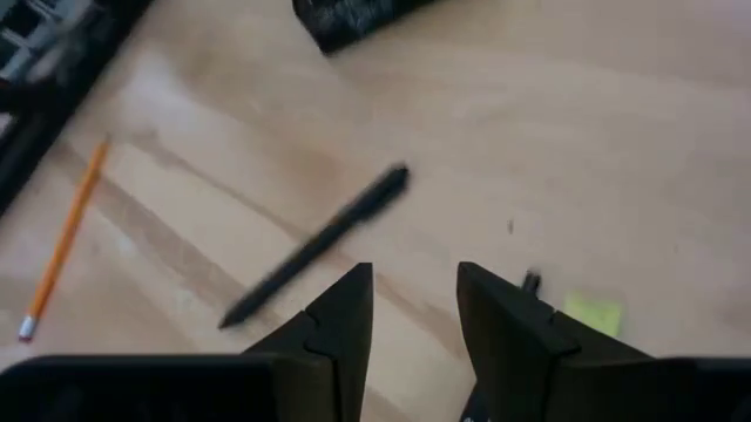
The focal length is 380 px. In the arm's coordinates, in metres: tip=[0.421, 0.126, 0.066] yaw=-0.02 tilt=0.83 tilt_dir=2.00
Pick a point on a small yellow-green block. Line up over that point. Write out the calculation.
Small yellow-green block: pixel (599, 312)
Going straight down, the gripper lands at: (470, 307)
Error right in the picture ~ 0.051 m
Error up in the picture ~ -0.005 m
Picture right, in the arm's axes = (cos(yaw), sin(yaw)) = (cos(-0.02), sin(-0.02)) = (1.000, -0.020)
Picture up, in the arm's axes = (-sin(yaw), cos(yaw)) = (0.020, 1.000)
Move = error right * picture right + error up * picture up = 0.051 * (1.000, -0.020) + (-0.005) * (0.020, 1.000) = (0.051, -0.006) m
Goal = tip + move = (0.421, 0.126) + (0.051, -0.006) = (0.472, 0.120) m
Distance to move = sqrt(0.051**2 + (-0.006)**2) = 0.051 m
Lined up to begin with (within 0.02 m)? 0.051 >= 0.02, so no
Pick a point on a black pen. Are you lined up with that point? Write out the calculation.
Black pen: pixel (381, 192)
Going straight down, the gripper lands at: (470, 307)
Error right in the picture ~ -0.041 m
Error up in the picture ~ 0.062 m
Picture right, in the arm's axes = (cos(yaw), sin(yaw)) = (cos(-0.02), sin(-0.02)) = (1.000, -0.020)
Picture up, in the arm's axes = (-sin(yaw), cos(yaw)) = (0.020, 1.000)
Move = error right * picture right + error up * picture up = -0.041 * (1.000, -0.020) + 0.062 * (0.020, 1.000) = (-0.040, 0.063) m
Goal = tip + move = (0.421, 0.126) + (-0.040, 0.063) = (0.381, 0.189) m
Distance to move = sqrt((-0.040)**2 + 0.063**2) = 0.075 m
Lined up (within 0.02 m)? 0.075 >= 0.02, so no
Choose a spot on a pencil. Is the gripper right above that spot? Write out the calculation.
Pencil: pixel (45, 286)
Going straight down, the gripper lands at: (470, 307)
Error right in the picture ~ -0.343 m
Error up in the picture ~ 0.031 m
Picture right, in the arm's axes = (cos(yaw), sin(yaw)) = (cos(-0.02), sin(-0.02)) = (1.000, -0.020)
Picture up, in the arm's axes = (-sin(yaw), cos(yaw)) = (0.020, 1.000)
Move = error right * picture right + error up * picture up = -0.343 * (1.000, -0.020) + 0.031 * (0.020, 1.000) = (-0.342, 0.038) m
Goal = tip + move = (0.421, 0.126) + (-0.342, 0.038) = (0.079, 0.164) m
Distance to move = sqrt((-0.342)**2 + 0.038**2) = 0.344 m
Lined up (within 0.02 m)? 0.344 >= 0.02, so no
